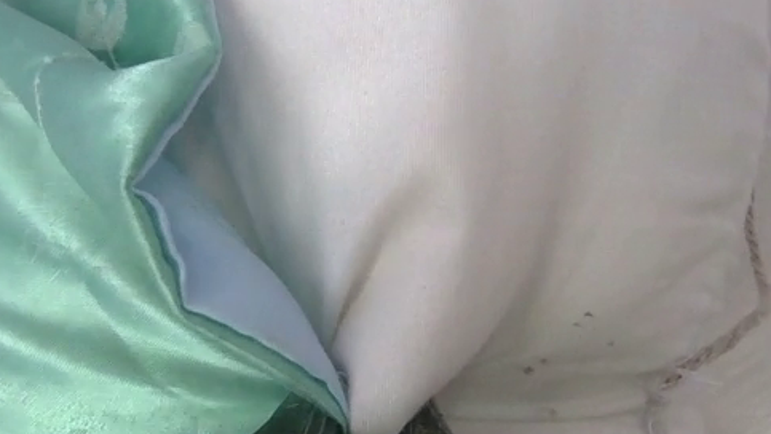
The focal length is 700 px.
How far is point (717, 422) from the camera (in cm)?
24.1
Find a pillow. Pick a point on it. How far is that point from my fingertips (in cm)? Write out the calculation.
Where the fingertips would meet: at (375, 386), depth ≈ 14.9 cm
Pillow: at (470, 141), depth ≈ 10.9 cm
Ahead = object depth - fingertip depth = 10.9 - 14.9 = -4.0 cm
Right of the fingertips ≈ 1.6 cm
Down from the fingertips ≈ -4.3 cm
Distance = √(ahead² + right² + down²) = √((-4.0)² + 1.6² + (-4.3)²) = 6.1 cm
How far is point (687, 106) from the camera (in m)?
0.129
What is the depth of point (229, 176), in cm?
12.8
